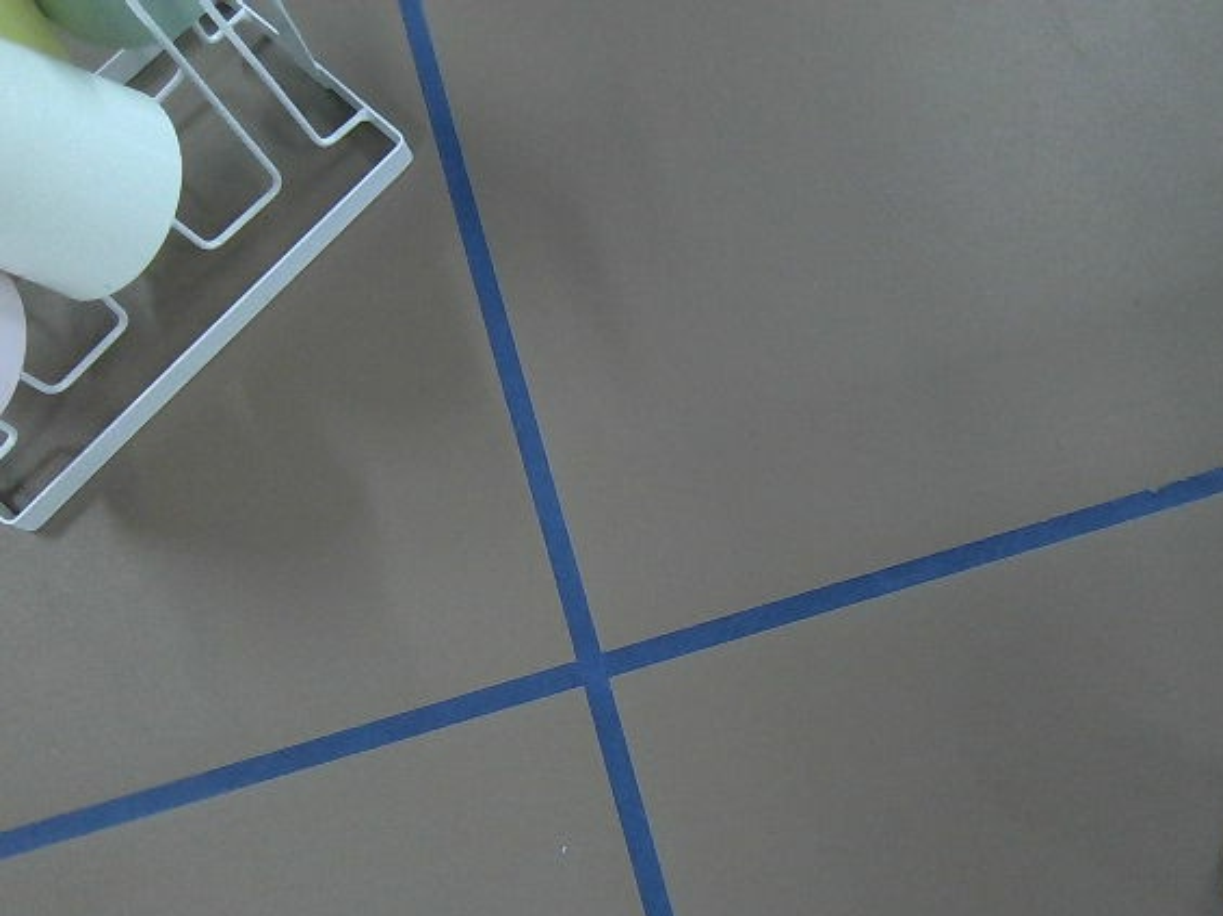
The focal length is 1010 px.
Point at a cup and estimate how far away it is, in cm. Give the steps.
Pixel: (89, 146)
Edges: (90, 74), (90, 297)
Size in pixels = 297 - 74 = 223 px
True size ≈ 7.1 cm
Depth = focal length × true size / size in pixels = 1010 × 7.1 / 223 = 32.2 cm
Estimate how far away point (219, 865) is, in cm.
38.4
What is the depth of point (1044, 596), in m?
0.40
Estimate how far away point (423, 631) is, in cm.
40.0
